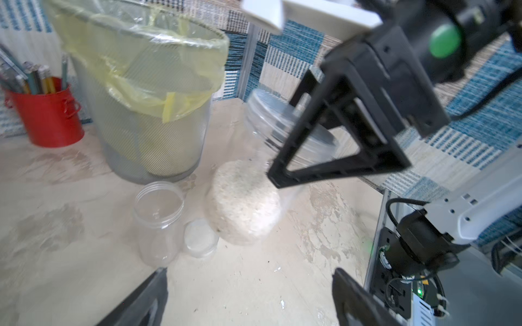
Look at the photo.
### How much reach is still needed along the approach axis to get level with the round lid at (x=196, y=241) in cm? Use a full sentence.
Along the gripper's pointing direction, the round lid at (x=196, y=241) lies ahead of the fingertips by 16.6 cm.

### can u tell if the round lid at (x=196, y=241) is left or right of gripper
Use a full sentence.
With the gripper as reference, the round lid at (x=196, y=241) sits to the left.

### Tell me the along-axis distance from the gripper's tips to the jar at (x=245, y=204). Report lengths in cm. Use a full sentence.
Looking down the gripper's axis, the fingertips are behind the jar at (x=245, y=204) by 6.5 cm.

### What lateral offset separates the jar at (x=245, y=204) from the gripper's fingertips in cm? Use a full sentence.
To line the gripper up with the jar at (x=245, y=204), it needs to move 0.6 cm left.

